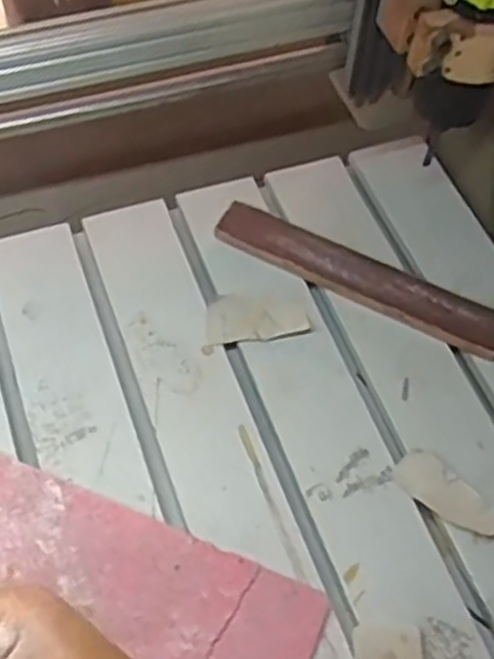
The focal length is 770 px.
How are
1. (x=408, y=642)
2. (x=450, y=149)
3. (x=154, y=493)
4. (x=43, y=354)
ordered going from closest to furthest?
(x=408, y=642) < (x=154, y=493) < (x=43, y=354) < (x=450, y=149)

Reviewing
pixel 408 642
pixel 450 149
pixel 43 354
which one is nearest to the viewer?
pixel 408 642

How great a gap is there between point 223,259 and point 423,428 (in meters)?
0.262

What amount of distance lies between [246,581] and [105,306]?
0.302 m

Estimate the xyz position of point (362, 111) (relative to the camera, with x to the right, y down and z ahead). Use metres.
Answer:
(0.109, -0.206, 0.739)

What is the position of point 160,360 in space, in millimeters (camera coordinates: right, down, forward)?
(-81, 29, 722)

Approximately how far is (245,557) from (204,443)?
10.8 cm

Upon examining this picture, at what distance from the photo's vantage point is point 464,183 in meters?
0.821

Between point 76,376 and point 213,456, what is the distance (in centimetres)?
15.1

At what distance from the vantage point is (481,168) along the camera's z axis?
0.786 meters

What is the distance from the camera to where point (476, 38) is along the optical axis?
1.926 feet

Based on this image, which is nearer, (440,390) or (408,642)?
(408,642)

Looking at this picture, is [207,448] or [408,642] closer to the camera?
[408,642]

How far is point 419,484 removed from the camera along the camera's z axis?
2.178 feet

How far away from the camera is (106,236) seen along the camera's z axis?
79.7 centimetres

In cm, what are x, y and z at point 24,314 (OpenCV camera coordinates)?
(-21.5, -1.4, 74.4)

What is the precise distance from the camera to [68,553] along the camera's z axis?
61.1cm

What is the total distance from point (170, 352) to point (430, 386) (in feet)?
0.807

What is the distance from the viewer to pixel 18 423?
0.686 metres

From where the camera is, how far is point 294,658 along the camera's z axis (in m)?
0.579

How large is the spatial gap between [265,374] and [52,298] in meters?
0.223

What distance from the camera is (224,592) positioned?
1.976ft
